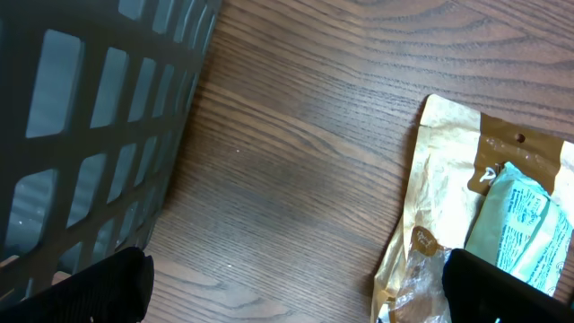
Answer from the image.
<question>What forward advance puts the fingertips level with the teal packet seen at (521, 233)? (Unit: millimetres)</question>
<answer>82 millimetres</answer>
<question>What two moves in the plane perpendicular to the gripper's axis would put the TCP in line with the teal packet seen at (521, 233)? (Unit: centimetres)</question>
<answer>15.7 centimetres to the right; 5.6 centimetres down</answer>
